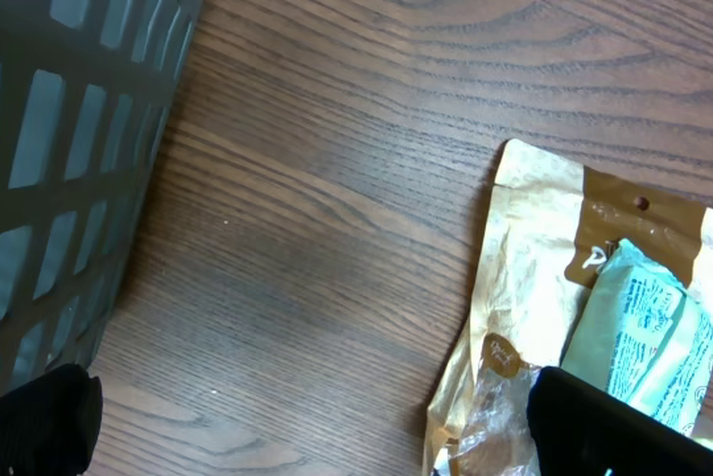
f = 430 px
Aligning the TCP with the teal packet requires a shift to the right.
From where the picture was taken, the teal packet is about 19.3 cm away.
